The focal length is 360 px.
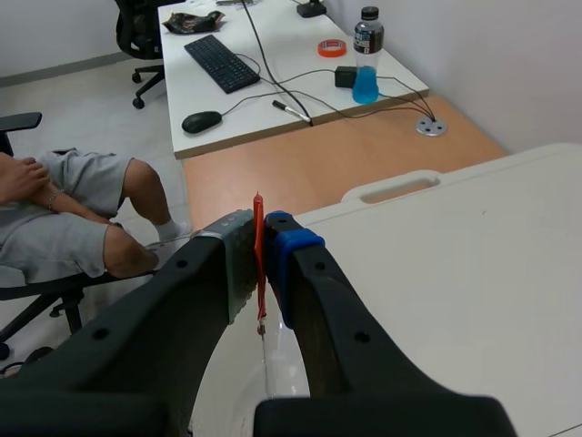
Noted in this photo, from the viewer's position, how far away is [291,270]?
0.099 metres

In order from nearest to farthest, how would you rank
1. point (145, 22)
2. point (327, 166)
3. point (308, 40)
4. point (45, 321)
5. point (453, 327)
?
point (453, 327)
point (327, 166)
point (308, 40)
point (45, 321)
point (145, 22)

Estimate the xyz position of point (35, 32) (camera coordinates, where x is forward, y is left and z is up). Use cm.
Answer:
(254.6, 189.0, 133.5)

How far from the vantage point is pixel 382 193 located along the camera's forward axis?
0.436 metres

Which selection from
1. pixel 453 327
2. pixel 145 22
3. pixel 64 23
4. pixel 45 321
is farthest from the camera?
pixel 64 23

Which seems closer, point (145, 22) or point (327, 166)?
point (327, 166)

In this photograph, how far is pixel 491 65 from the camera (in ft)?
2.421

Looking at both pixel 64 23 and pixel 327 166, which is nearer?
pixel 327 166

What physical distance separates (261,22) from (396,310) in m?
1.329

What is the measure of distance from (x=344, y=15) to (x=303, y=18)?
153mm

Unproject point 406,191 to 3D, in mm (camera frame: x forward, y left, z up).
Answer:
(443, -136, 31)

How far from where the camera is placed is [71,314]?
1271 mm

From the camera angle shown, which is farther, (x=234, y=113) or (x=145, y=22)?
(x=145, y=22)

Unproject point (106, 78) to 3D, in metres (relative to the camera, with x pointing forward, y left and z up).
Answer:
(2.705, 1.457, 1.058)

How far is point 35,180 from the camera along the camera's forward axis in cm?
94.0

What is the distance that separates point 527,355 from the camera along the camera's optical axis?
0.978ft

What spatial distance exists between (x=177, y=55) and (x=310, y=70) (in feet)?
1.629

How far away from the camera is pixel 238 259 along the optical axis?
0.110 m

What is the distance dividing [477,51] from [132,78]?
8.315 feet

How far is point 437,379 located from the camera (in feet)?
0.962

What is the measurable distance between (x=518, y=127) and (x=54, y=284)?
1.239 meters

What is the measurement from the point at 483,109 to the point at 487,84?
0.059m

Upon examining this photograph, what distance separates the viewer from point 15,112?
250.4 centimetres
